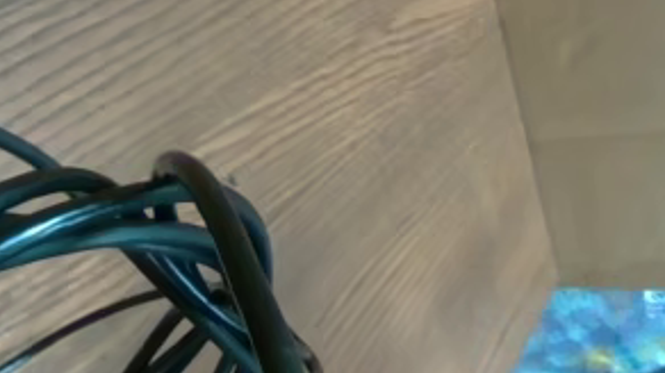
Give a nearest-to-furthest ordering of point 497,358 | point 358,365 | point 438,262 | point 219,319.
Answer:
point 219,319 → point 358,365 → point 438,262 → point 497,358

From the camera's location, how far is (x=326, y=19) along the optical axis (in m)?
0.58

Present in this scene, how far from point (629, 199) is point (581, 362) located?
28.4 centimetres

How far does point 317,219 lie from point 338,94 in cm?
10.5

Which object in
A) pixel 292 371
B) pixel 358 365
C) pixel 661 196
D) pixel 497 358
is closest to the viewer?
pixel 292 371

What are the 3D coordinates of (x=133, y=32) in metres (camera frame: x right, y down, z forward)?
(-0.114, -0.088, 0.426)

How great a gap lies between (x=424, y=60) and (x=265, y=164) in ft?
0.87

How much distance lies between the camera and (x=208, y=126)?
0.47 meters

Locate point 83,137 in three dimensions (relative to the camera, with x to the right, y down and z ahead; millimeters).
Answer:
(-132, -26, 393)

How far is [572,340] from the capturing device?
104.6cm

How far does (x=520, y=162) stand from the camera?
898 millimetres

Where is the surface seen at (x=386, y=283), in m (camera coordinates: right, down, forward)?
(0.045, 0.082, 0.627)

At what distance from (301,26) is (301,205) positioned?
135mm

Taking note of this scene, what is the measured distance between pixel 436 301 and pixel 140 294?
1.160 feet

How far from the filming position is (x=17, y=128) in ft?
1.18

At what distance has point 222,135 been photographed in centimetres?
47.8

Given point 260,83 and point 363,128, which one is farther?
point 363,128

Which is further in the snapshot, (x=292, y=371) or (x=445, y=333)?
(x=445, y=333)

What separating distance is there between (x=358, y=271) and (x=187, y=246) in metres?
0.47

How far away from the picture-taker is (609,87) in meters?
0.85

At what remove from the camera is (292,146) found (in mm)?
538

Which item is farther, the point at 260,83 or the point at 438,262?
the point at 438,262

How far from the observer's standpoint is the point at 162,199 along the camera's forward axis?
0.13 meters
